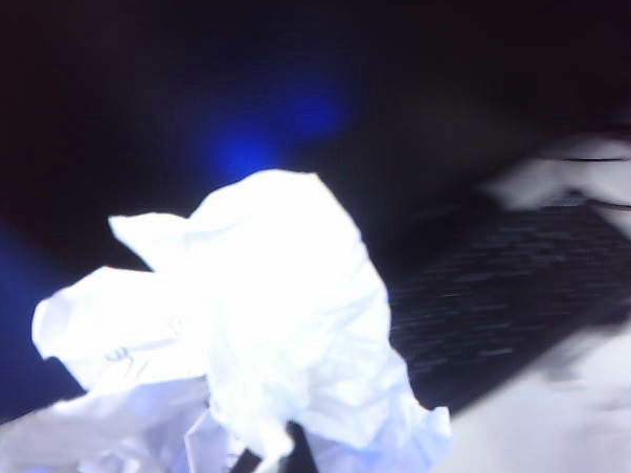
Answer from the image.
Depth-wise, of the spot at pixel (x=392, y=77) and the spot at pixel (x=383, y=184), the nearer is the spot at pixel (x=392, y=77).
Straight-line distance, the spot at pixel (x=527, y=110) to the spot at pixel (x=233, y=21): 28.1cm.
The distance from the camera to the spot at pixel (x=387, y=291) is 54.0cm.
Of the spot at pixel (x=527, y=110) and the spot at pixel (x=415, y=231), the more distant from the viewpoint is the spot at pixel (x=415, y=231).
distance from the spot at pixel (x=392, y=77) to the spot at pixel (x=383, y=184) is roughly 9.7cm
